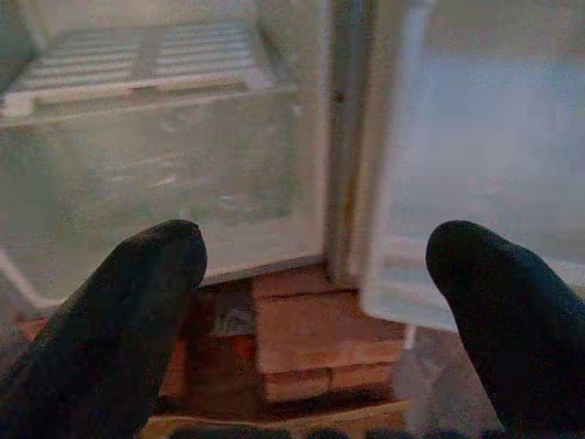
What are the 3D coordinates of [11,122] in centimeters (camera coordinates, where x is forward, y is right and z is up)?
(40.3, -31.1, 10.9)

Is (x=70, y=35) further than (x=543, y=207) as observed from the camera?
Yes

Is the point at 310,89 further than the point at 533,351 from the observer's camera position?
Yes

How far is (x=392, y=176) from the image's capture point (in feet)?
0.995

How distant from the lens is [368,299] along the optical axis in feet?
1.335

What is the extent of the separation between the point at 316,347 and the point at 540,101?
37.8 cm

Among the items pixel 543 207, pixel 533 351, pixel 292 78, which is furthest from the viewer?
pixel 292 78

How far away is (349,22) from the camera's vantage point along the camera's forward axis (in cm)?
30.8

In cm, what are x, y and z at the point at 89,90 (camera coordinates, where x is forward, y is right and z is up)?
(40.7, -22.7, 14.5)

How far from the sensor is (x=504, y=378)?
0.239 ft

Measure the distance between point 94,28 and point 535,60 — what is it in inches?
23.24

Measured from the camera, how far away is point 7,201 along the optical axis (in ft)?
1.462

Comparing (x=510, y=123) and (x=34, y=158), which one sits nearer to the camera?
(x=510, y=123)

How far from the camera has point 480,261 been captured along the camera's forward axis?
3.21 inches

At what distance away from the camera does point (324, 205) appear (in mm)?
487

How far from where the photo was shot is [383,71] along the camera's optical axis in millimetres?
261

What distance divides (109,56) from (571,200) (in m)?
0.562

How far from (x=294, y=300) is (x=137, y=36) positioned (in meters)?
0.448

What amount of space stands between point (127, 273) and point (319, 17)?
345 mm

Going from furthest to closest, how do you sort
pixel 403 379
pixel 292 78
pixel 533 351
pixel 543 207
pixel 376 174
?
pixel 403 379 > pixel 292 78 > pixel 543 207 > pixel 376 174 > pixel 533 351

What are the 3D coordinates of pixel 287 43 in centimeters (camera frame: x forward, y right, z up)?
(45.7, -1.0, 22.0)

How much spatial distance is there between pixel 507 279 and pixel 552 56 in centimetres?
30.1

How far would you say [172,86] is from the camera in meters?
0.425
